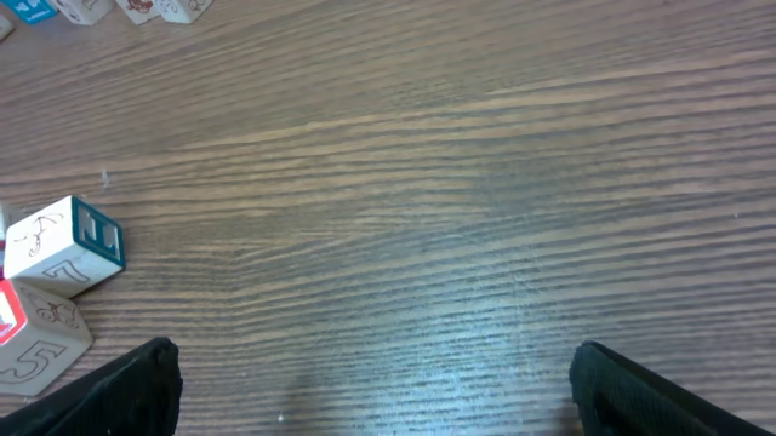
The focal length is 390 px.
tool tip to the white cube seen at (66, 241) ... 150 mm
